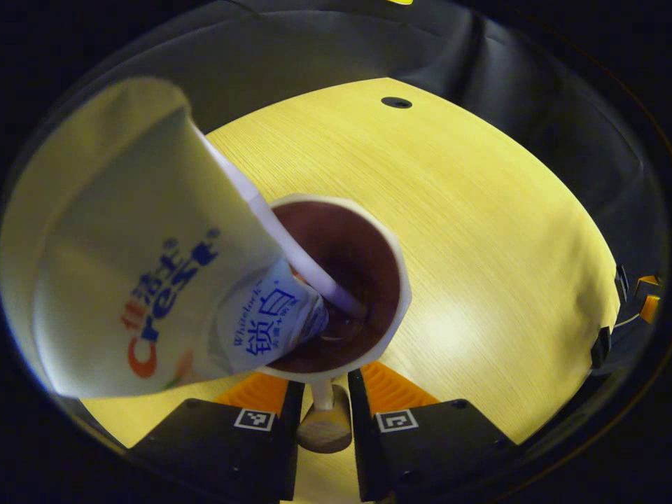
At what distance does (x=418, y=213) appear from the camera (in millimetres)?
204

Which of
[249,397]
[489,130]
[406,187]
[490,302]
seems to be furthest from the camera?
[489,130]

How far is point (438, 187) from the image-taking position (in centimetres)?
21.8

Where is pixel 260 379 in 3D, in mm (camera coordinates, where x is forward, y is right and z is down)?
(92, -38, 73)

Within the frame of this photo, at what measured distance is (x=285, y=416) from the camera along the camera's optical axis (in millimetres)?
63

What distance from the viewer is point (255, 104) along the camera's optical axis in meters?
0.255

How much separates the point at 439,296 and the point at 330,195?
14.6 centimetres

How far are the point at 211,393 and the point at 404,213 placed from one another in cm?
25.5

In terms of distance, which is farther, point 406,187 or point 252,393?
point 406,187

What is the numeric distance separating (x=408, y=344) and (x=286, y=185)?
0.203 metres

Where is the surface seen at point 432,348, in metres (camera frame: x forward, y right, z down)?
(0.155, 0.080, 0.089)

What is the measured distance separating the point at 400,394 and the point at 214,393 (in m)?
0.152

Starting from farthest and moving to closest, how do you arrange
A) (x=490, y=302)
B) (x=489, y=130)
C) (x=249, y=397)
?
(x=489, y=130)
(x=490, y=302)
(x=249, y=397)

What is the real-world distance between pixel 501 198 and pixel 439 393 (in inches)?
9.90

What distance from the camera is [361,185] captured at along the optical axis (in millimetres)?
218

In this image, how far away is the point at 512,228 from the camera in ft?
0.646

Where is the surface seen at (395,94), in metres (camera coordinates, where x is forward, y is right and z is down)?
(0.310, 0.114, -0.337)

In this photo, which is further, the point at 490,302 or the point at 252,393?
the point at 490,302

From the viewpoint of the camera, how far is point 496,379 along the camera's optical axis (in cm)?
13.6

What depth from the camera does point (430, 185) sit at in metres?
0.218

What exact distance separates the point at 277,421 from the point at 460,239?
0.214 metres

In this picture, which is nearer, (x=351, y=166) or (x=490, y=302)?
(x=490, y=302)

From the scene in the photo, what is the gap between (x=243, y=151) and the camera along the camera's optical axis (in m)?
0.244
